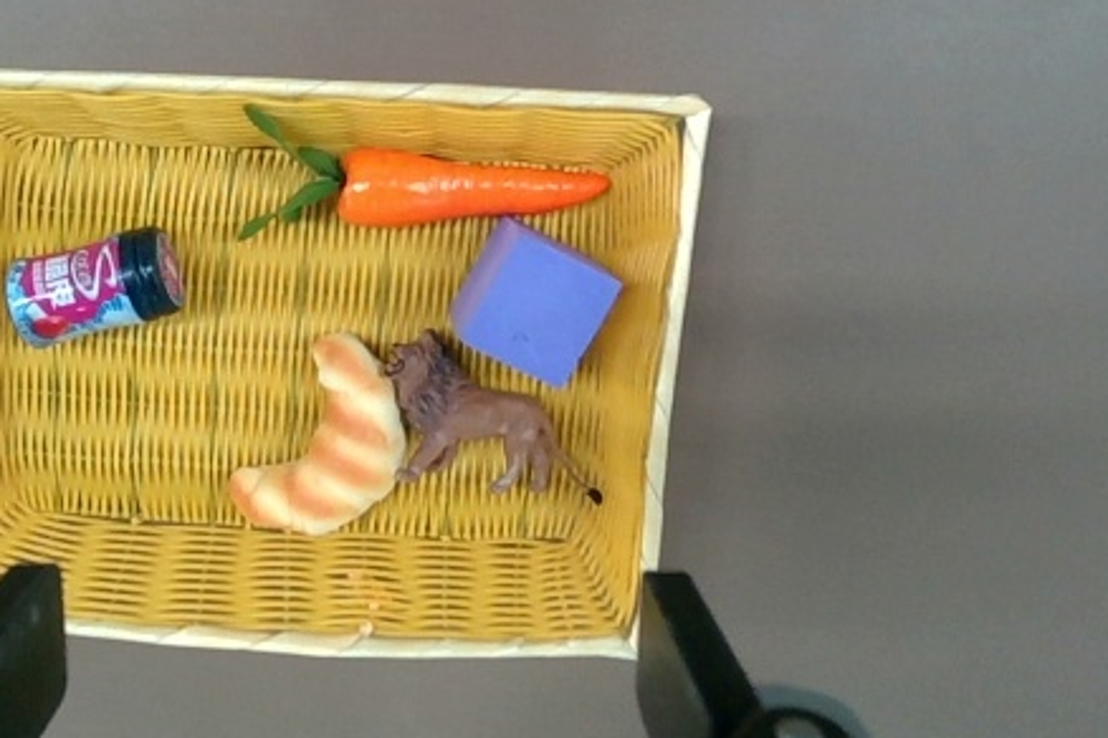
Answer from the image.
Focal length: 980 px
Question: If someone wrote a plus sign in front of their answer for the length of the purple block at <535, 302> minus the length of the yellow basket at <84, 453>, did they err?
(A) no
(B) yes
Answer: B

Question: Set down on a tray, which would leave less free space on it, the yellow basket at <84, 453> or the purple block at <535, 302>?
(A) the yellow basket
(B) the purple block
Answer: A

